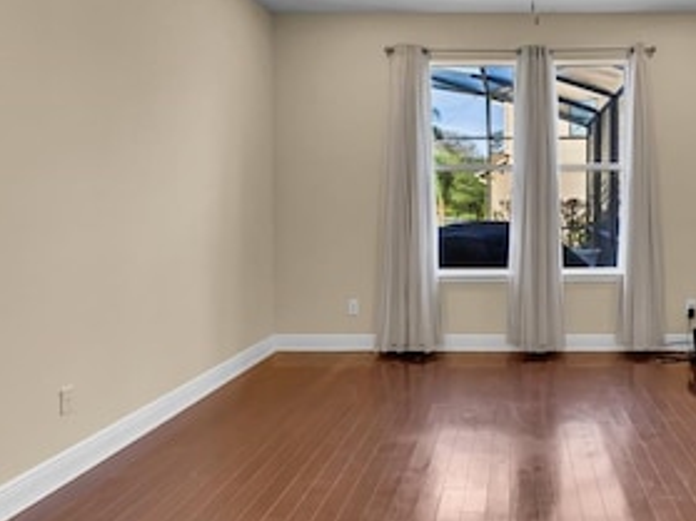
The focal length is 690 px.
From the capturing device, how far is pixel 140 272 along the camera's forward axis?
3.88 metres

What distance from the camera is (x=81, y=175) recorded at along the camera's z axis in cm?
338

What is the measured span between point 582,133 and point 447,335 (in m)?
1.93

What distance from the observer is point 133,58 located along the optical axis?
12.3ft

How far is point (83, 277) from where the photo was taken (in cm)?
343

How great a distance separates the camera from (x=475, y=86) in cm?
534

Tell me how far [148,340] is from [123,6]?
1.69 metres

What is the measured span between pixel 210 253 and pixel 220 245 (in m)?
0.15

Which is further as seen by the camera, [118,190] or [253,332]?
[253,332]

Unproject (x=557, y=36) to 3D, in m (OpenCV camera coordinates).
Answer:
(1.61, -1.73, 4.98)

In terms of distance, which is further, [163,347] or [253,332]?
[253,332]

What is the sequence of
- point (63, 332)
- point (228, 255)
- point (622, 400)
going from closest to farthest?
point (63, 332), point (622, 400), point (228, 255)

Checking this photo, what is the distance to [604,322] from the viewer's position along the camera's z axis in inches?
201

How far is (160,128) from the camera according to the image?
4013 mm

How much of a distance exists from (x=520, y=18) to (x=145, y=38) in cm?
272

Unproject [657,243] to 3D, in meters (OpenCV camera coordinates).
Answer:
(2.33, -0.12, 4.82)

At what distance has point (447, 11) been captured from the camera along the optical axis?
5118 mm

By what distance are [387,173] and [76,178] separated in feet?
7.91

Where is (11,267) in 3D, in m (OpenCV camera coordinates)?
(-1.21, 0.01, 3.00)

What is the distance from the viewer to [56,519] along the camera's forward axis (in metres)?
3.03

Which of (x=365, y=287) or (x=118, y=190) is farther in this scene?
(x=365, y=287)

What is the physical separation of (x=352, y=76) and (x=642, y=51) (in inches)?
88.5

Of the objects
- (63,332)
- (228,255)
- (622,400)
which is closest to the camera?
(63,332)
